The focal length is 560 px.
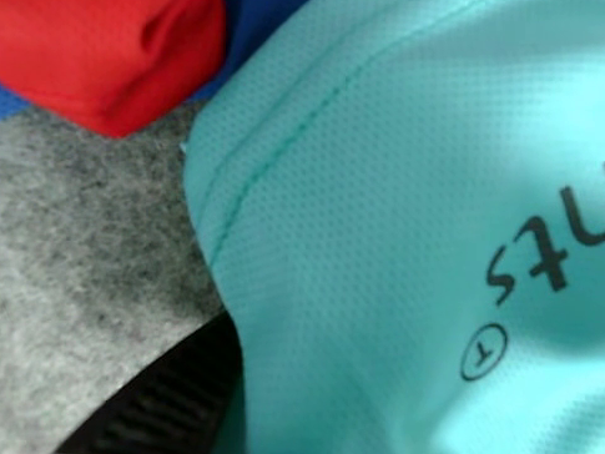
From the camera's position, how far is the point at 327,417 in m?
0.093

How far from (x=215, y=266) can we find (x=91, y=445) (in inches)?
1.32

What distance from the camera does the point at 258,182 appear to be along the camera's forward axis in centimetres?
9.3

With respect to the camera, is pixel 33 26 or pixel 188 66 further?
pixel 188 66

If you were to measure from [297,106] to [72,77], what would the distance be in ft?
0.111

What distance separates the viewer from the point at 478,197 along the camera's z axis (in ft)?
0.298

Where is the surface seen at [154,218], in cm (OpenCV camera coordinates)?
(-3.0, -0.2, 11.3)

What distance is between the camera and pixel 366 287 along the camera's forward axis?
0.090 metres

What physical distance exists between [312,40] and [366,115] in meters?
0.016

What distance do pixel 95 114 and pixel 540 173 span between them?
73mm

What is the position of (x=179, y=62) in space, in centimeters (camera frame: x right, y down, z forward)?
(-2.1, -2.8, 9.7)

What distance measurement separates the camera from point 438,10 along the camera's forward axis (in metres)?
0.092

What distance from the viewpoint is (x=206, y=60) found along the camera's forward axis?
101 millimetres

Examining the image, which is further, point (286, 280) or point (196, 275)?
point (196, 275)

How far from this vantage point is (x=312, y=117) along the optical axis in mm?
91

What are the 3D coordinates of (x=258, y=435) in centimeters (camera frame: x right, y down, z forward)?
(-0.8, 3.6, 9.9)

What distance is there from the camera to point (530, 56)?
0.090 m

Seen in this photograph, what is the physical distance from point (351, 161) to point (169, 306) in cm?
5.1

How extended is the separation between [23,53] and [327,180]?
0.048m

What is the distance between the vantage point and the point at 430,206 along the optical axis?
9.0cm
